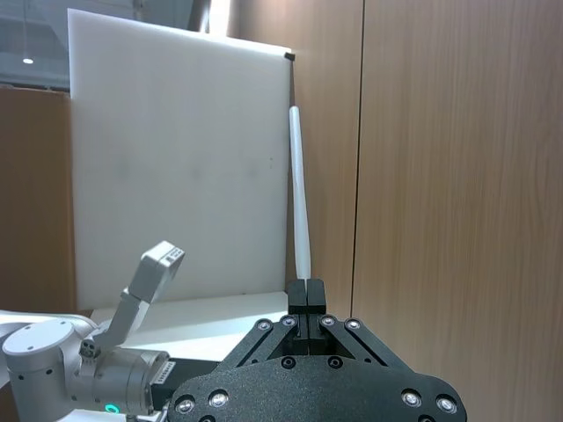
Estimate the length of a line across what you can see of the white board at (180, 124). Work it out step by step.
True span ≈ 67.4 cm
Edge pixels: (178, 30), (186, 298)
Span in pixels = √((186 - 178)² + (298 - 30)²) = 268 px
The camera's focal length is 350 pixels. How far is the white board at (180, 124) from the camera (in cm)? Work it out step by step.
Depth = focal length × true span / span in pixels = 350 × 67.4 / 268 = 88.0 cm
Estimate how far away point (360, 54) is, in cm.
62.4
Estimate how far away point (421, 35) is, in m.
0.479
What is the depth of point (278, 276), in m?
1.006
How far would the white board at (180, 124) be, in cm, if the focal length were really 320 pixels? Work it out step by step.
Depth = focal length × true span / span in pixels = 320 × 67.4 / 268 = 80.5 cm
